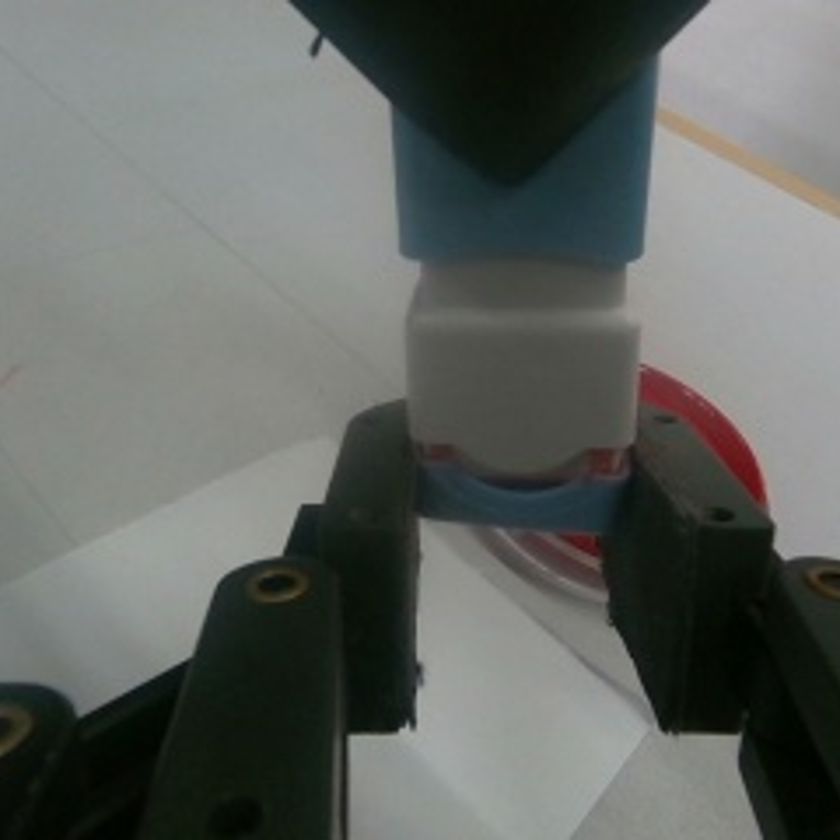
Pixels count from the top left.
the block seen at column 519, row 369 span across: 2.6 cm
